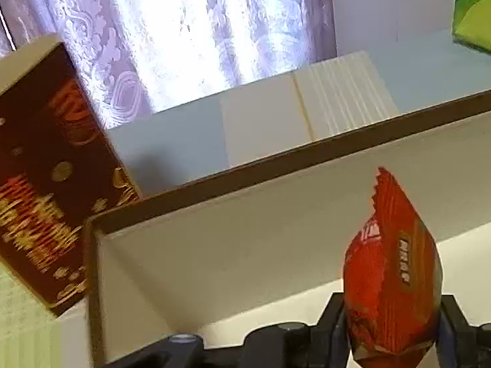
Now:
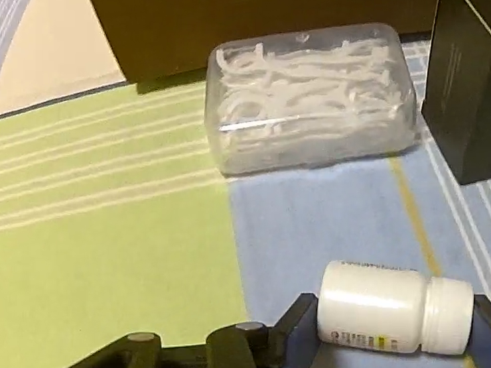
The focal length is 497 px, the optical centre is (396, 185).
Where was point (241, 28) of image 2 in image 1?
out of view
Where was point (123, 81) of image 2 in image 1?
out of view
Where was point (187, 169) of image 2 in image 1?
out of view
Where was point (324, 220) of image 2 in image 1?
out of view
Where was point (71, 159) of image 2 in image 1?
out of view
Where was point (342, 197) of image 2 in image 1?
out of view
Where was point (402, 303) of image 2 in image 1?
out of view
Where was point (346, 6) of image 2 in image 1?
out of view
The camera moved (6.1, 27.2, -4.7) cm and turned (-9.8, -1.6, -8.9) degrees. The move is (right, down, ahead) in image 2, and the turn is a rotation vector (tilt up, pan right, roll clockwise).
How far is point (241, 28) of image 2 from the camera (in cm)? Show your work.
In image 1: out of view, so can't triangulate
Depth by eye ≈ 21.1 cm
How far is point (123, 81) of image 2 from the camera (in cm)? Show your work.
In image 1: out of view, so can't triangulate
Depth by eye ≈ 22.5 cm
